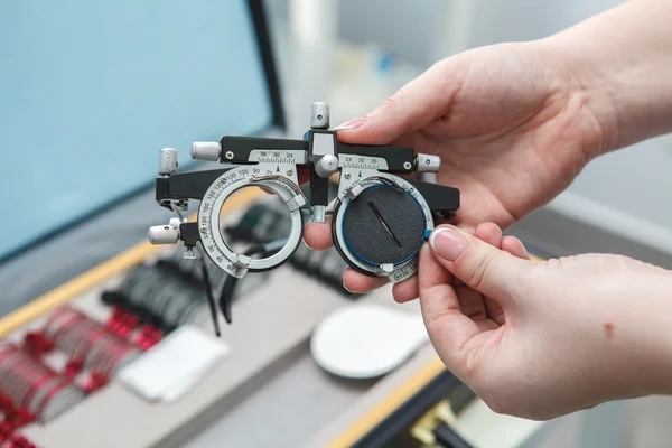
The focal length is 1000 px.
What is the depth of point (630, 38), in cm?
51.7
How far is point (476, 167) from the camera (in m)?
0.52
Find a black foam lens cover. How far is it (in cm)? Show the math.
Position in the image: (384, 225)
Edge pixels: (343, 225), (425, 225)
Apparent span = 425 − 343 = 82 px
Physical span ≈ 3.6 cm
Depth = focal length × physical span ÷ apparent span = 1000 × 3.6 ÷ 82 = 43.9 cm
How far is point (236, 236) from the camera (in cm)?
63.7
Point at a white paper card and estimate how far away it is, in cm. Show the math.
Position in the image: (174, 364)
Edge pixels: (128, 388), (222, 341)
Apparent span = √((222 − 128)² + (388 − 341)²) = 105 px
Physical span ≈ 5.7 cm
Depth = focal length × physical span ÷ apparent span = 1000 × 5.7 ÷ 105 = 54.3 cm
